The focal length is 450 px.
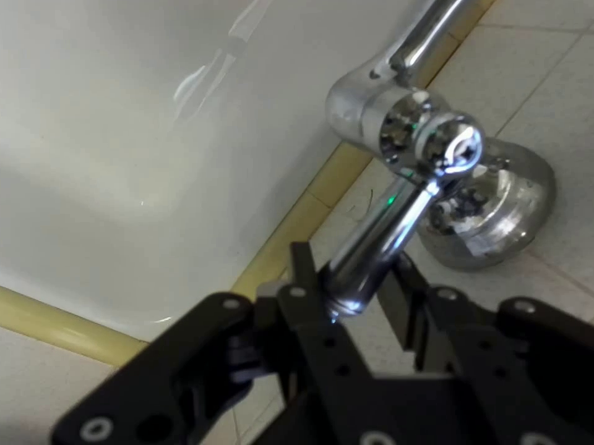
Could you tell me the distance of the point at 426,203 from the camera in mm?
150

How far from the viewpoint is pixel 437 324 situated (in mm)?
109

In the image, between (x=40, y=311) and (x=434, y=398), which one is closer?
(x=434, y=398)

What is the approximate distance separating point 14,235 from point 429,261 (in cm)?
33.5

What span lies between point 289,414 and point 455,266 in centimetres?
17.7

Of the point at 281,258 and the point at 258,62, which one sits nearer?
the point at 281,258

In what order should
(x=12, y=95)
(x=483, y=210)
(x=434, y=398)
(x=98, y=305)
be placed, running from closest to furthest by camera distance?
(x=434, y=398) < (x=483, y=210) < (x=98, y=305) < (x=12, y=95)

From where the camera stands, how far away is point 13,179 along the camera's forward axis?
419mm

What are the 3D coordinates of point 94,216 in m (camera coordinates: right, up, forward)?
(-0.211, 0.006, 0.458)

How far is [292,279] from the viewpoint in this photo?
0.471ft

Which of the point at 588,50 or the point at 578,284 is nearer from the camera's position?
the point at 578,284

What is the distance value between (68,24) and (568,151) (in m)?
0.415

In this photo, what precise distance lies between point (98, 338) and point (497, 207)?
1.043ft

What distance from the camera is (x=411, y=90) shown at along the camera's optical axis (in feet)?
0.552

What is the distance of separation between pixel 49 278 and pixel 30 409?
114 mm

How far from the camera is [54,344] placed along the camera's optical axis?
35.1cm

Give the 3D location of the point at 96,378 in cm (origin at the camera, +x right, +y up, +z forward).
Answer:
(-17.1, -13.4, 37.5)

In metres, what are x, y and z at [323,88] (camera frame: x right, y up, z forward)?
(0.022, 0.110, 0.377)

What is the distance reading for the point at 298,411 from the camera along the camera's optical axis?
86 mm

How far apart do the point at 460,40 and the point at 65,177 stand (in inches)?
15.11

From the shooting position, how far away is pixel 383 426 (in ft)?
0.240

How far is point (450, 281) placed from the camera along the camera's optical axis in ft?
0.803

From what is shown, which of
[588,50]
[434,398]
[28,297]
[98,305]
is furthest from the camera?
[98,305]
